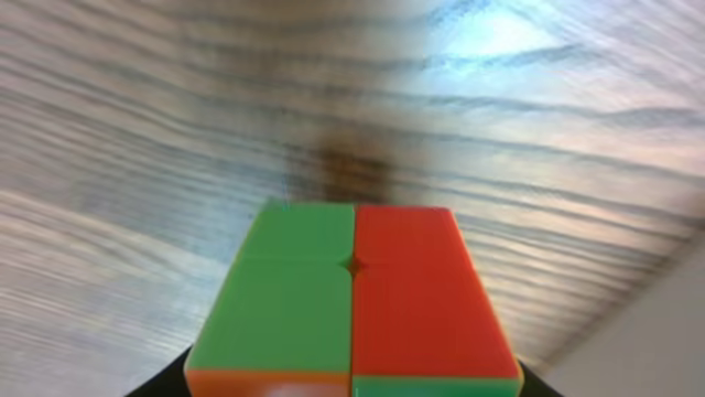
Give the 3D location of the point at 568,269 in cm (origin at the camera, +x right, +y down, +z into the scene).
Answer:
(9.0, 2.9, 14.9)

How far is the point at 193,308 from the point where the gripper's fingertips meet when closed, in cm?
9.8

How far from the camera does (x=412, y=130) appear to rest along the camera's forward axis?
122 mm

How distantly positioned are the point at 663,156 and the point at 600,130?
1.06 inches

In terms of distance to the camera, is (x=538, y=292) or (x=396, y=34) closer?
(x=396, y=34)

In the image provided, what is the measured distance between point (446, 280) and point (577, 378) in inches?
5.06

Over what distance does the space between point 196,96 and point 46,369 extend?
17.4 cm

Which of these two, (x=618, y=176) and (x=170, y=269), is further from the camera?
(x=170, y=269)

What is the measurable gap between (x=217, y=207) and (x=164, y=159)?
2.5cm

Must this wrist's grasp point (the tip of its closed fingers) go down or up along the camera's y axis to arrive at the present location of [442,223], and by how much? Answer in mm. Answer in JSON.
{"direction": "up", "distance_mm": 28}

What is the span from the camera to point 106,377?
18.5cm

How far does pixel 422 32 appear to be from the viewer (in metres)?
0.107

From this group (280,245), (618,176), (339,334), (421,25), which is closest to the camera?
(339,334)

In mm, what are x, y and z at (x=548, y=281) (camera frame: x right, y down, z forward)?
(83, 35, 152)

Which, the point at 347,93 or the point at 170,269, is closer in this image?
the point at 347,93

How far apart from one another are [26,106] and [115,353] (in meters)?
0.122

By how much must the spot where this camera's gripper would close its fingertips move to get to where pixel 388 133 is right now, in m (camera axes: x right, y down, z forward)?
(0.013, -0.056, 0.027)

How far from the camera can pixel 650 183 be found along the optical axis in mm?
130

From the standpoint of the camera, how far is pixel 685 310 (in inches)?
5.14

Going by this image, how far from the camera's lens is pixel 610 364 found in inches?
5.70

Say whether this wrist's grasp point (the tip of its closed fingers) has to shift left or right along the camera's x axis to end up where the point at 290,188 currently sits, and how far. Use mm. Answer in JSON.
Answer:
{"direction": "left", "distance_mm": 22}

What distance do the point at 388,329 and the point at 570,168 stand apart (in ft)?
0.336

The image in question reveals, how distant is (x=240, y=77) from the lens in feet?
0.375

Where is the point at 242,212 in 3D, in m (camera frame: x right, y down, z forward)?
(-0.042, 0.005, 0.138)

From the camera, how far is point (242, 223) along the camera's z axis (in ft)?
0.459

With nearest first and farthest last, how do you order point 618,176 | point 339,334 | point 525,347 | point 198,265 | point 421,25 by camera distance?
point 339,334
point 421,25
point 618,176
point 198,265
point 525,347

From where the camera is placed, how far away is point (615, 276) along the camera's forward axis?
0.150 meters
